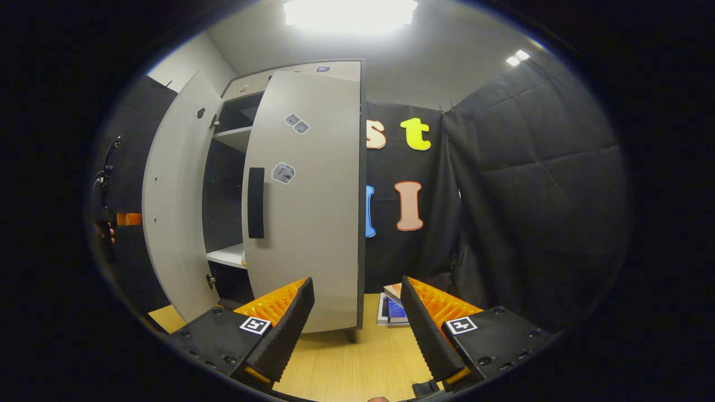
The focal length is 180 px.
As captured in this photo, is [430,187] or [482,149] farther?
[430,187]

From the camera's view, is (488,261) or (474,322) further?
(488,261)

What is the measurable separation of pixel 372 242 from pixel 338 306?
63.3 centimetres

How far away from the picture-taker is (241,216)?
0.66 metres

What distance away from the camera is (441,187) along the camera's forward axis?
1022 mm

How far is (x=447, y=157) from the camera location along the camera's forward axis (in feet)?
3.35

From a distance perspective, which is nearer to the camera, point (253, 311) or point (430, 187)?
point (253, 311)

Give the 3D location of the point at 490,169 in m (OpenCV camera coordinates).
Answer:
(0.611, -0.191, 0.653)

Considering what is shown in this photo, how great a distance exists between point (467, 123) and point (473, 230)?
0.68 metres

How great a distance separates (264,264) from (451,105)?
1.47m

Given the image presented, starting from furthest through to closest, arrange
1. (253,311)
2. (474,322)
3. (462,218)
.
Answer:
(462,218), (253,311), (474,322)

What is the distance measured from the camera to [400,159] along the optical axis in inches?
40.72

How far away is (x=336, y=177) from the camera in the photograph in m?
0.38

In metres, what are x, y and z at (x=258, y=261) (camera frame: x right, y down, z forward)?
(-0.212, 0.133, 0.315)

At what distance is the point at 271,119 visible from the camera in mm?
317

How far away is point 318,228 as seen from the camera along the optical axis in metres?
0.37

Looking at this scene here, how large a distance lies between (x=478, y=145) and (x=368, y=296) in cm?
104.4

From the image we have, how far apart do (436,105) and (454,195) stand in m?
0.81

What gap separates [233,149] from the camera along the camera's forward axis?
556 mm

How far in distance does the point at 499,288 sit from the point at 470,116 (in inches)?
40.18

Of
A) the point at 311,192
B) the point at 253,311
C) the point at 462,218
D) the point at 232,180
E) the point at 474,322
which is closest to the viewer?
the point at 474,322

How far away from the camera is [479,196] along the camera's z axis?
2.474 feet

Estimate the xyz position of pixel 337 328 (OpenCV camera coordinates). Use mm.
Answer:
(-61, 391, 390)
